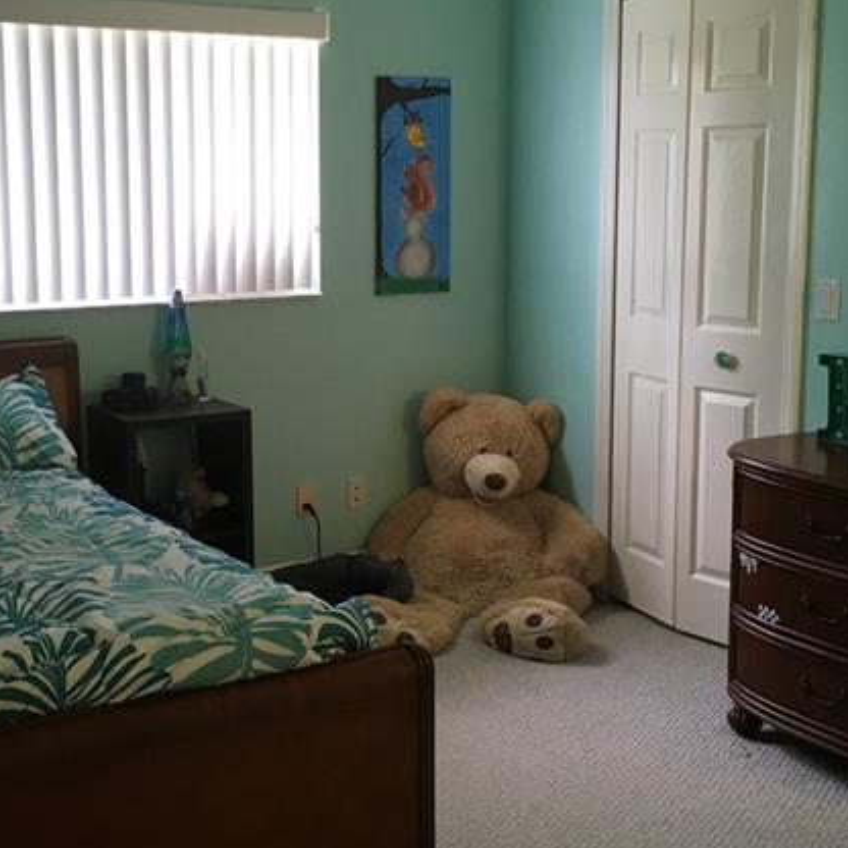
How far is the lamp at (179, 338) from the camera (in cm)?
420.0
